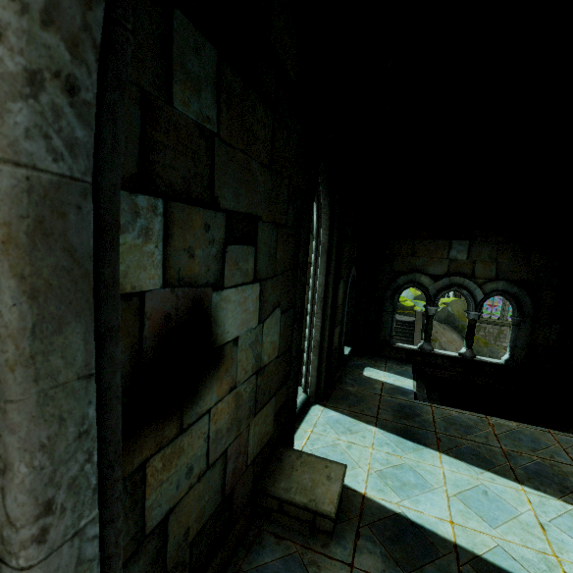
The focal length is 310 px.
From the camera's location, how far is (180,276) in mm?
1763

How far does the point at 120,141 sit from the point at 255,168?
74.7 inches

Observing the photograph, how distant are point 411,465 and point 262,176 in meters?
4.28

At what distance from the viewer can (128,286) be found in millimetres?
1433

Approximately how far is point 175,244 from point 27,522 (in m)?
1.35

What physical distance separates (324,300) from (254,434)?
3.06m

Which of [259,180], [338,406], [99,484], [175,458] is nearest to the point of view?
[99,484]

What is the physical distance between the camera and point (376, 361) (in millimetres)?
8309

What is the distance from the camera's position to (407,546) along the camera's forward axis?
314cm

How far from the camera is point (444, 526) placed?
340 centimetres

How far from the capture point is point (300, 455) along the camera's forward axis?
12.0 ft

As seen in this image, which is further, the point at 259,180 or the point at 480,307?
the point at 480,307

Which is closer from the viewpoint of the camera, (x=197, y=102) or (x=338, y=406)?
(x=197, y=102)

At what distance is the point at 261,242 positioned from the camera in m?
2.72

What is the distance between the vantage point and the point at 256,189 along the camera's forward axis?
2.52m

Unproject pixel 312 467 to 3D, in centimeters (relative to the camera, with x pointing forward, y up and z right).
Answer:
(351, -204, 29)

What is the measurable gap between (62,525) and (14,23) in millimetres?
792

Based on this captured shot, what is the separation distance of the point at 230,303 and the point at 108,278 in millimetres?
1630

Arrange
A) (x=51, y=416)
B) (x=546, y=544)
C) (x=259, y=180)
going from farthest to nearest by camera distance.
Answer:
(x=546, y=544)
(x=259, y=180)
(x=51, y=416)

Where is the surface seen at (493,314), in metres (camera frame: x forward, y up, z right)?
(57.56, -5.12, 37.70)

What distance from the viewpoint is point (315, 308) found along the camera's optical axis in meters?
5.71

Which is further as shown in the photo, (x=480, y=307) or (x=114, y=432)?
(x=480, y=307)

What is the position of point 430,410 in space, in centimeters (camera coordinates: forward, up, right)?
(591, -234, 271)
